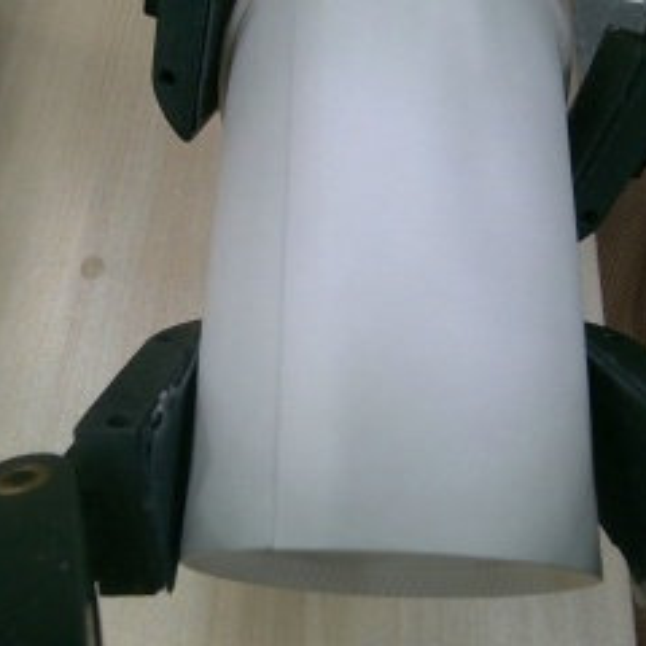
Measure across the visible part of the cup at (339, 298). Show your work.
True size ≈ 4.9 cm
Edge pixels: (208, 298), (580, 298)
Size in the image = 580 - 208 = 372 px
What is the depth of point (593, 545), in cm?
6.8
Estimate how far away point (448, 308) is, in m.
0.065
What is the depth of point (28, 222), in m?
0.161
